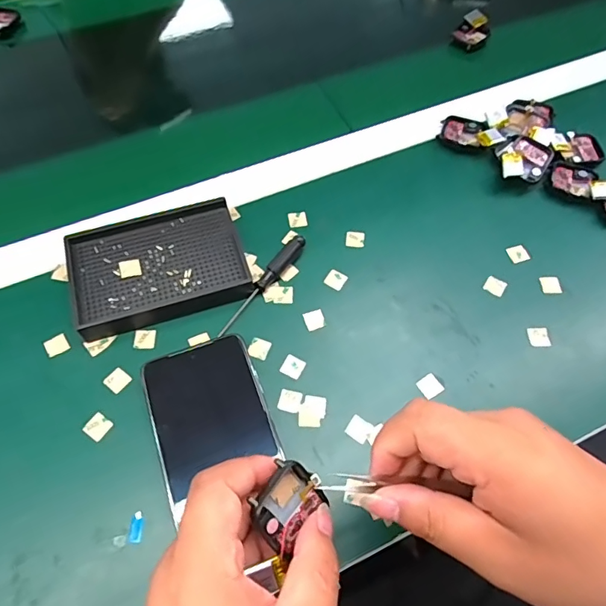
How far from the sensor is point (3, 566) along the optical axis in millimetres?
292

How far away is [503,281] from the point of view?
398 mm

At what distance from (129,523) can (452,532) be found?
0.209 metres

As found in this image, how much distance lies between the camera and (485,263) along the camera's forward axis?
408mm

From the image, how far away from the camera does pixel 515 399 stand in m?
0.349

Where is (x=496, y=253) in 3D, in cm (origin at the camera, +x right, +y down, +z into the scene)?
(16.9, -4.3, 41.1)

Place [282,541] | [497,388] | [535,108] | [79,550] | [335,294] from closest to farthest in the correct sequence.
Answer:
[282,541] → [79,550] → [497,388] → [335,294] → [535,108]

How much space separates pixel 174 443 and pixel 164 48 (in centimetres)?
87.8

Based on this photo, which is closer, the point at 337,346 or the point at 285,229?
the point at 337,346

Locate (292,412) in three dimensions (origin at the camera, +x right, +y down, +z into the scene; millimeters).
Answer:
(-8, 80, 340)

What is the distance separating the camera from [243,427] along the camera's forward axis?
322 mm

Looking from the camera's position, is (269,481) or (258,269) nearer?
(269,481)

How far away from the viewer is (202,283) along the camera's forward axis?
377 millimetres

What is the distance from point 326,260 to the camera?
404mm

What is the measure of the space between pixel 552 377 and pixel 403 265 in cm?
14.6

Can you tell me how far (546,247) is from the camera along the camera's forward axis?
408 millimetres

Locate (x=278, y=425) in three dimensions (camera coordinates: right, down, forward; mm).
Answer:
(-17, 88, 336)

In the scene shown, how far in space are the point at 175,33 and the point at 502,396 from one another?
91.9 centimetres

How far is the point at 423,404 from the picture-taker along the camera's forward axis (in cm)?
21.5

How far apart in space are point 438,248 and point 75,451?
0.328 meters

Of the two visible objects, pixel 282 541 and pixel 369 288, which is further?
pixel 369 288

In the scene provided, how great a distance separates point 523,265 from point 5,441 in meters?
0.427

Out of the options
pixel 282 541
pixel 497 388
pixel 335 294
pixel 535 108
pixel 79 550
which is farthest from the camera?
pixel 535 108
